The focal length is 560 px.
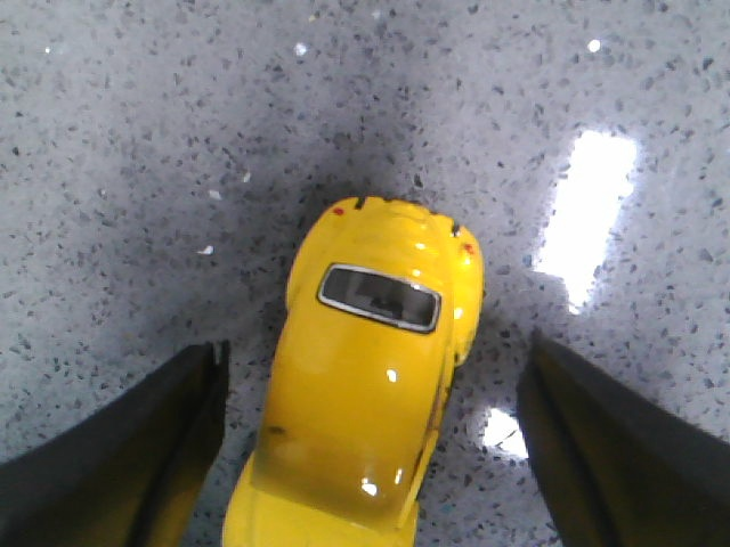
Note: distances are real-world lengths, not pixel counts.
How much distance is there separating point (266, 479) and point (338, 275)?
0.141 feet

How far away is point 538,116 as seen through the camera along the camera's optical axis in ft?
0.469

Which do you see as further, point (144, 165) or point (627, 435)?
point (144, 165)

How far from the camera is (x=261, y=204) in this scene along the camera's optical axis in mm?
155

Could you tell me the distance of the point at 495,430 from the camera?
0.500ft

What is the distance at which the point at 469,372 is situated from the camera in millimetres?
151

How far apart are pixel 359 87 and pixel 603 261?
78 mm

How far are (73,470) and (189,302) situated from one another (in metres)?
0.096

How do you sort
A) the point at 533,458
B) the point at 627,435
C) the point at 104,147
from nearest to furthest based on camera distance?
the point at 627,435 → the point at 533,458 → the point at 104,147

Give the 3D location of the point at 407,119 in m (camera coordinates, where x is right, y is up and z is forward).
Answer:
(0.011, 0.034, 0.149)

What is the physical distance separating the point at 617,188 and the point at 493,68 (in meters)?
0.044

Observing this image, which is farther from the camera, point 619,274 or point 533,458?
point 619,274

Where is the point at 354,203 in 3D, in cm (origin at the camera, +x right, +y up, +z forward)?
(-0.3, 1.0, 12.9)

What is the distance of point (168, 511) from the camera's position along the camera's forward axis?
8.6 cm

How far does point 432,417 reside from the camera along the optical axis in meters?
0.114

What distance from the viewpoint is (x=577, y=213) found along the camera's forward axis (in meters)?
0.143

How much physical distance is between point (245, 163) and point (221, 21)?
0.129ft

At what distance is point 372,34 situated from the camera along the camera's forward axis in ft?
0.493

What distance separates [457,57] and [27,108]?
12.6cm

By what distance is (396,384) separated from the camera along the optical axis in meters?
0.107

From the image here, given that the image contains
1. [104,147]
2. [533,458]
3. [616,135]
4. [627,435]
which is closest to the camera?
[627,435]

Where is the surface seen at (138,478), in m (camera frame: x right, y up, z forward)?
(-0.031, -0.032, 0.077)

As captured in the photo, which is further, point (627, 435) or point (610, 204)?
point (610, 204)
